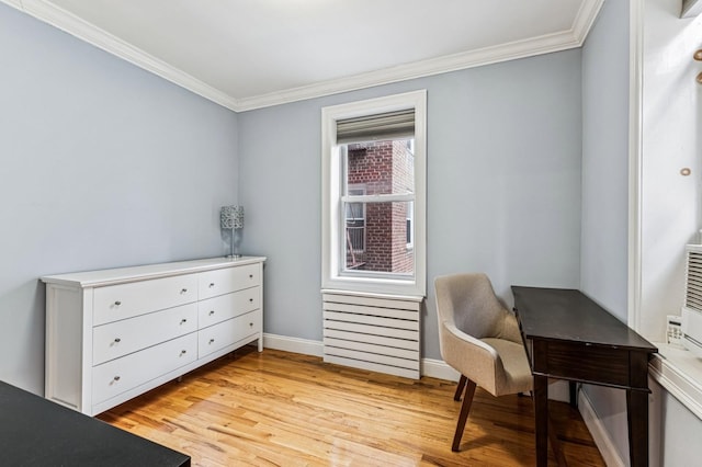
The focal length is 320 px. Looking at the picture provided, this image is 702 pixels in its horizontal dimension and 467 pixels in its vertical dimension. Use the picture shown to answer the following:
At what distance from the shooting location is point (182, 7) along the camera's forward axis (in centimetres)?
196

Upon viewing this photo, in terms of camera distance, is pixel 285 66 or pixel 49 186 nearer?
pixel 49 186

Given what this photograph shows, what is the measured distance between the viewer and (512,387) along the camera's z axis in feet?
5.24

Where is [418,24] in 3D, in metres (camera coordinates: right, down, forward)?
(0.45, -1.38, 2.12)

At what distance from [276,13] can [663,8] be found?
6.34ft

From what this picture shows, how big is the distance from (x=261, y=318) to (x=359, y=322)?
1.04 metres

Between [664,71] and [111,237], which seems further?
[111,237]

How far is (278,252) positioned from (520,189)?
87.9 inches

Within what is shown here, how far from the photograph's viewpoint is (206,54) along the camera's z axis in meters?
2.50

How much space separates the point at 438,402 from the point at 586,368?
1.17 m

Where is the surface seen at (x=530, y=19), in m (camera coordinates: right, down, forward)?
(1.15, -1.38, 2.07)

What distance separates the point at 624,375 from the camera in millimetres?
1237

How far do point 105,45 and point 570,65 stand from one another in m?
3.26

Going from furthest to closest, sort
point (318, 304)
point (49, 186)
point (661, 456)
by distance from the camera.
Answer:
point (318, 304)
point (49, 186)
point (661, 456)

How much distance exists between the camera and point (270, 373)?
8.86 ft

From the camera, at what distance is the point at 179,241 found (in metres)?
2.83

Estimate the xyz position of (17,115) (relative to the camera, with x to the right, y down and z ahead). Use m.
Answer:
(-1.94, -0.69, 1.87)

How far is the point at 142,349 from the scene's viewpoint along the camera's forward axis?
211 cm

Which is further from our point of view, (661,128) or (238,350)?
(238,350)

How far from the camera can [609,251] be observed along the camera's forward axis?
1.69 m

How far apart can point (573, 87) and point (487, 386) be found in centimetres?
208

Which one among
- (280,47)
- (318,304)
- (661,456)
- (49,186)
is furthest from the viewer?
(318,304)

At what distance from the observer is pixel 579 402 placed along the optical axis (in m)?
2.12
